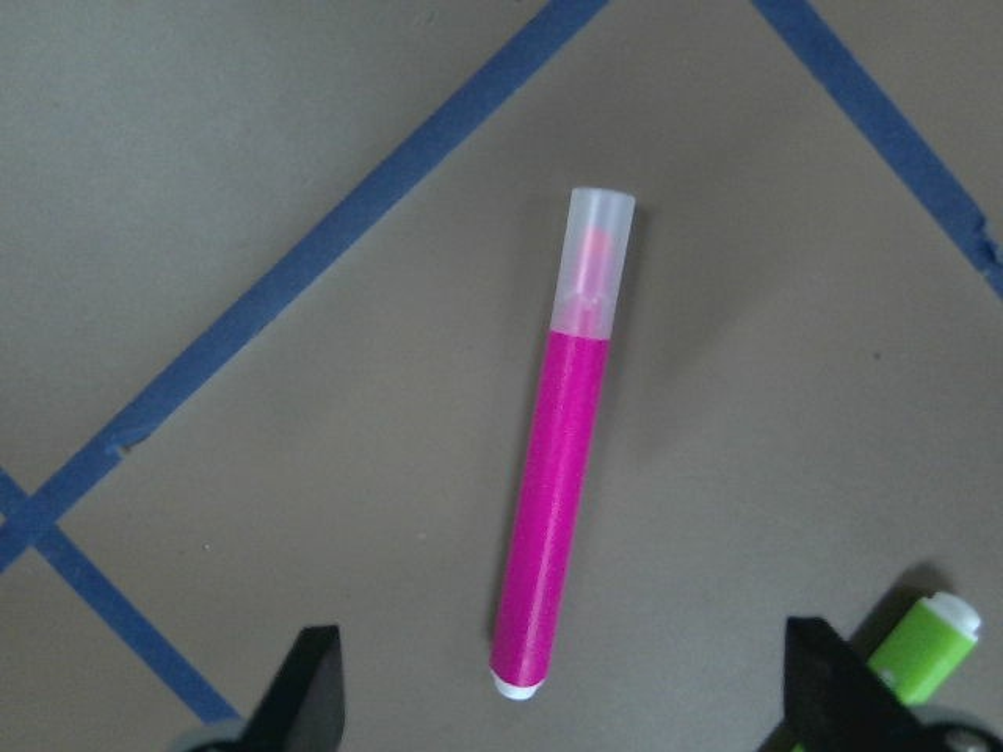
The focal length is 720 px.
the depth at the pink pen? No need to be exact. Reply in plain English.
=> I'd estimate 173 millimetres.
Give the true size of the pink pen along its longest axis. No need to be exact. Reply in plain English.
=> Around 132 millimetres, longest side.
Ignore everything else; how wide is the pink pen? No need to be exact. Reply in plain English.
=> Best guess: 15 millimetres.
